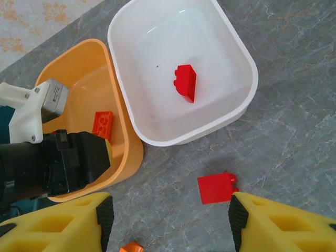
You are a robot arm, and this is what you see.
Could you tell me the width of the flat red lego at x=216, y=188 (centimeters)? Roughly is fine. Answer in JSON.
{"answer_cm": 4}
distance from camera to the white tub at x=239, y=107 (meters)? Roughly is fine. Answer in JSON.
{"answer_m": 0.22}
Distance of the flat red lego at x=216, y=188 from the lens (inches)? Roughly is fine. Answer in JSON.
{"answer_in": 9}
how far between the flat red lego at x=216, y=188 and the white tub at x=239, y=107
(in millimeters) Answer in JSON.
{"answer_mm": 96}
